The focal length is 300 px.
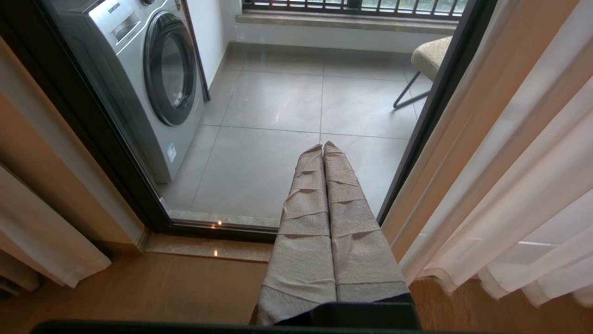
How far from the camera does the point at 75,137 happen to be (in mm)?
820

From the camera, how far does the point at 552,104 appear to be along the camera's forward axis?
46.1 cm

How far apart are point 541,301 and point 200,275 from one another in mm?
1346

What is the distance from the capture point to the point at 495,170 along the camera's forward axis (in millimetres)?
601

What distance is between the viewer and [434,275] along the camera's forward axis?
3.960ft

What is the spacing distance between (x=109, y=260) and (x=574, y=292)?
6.110ft

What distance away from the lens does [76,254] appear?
41.20 inches

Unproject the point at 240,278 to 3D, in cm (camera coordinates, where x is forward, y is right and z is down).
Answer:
(116.4, -23.7, 40.2)

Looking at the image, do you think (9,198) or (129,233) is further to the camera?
(129,233)

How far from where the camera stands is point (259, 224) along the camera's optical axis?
1241mm

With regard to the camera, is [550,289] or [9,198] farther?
[550,289]

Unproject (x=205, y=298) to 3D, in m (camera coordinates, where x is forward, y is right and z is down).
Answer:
(1.116, -0.361, 0.462)

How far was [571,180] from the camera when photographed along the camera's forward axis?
621mm

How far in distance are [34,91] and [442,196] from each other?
94.0cm

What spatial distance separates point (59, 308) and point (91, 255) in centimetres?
22.6

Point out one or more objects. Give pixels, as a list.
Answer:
- washing machine (153, 79)

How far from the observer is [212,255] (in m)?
1.209
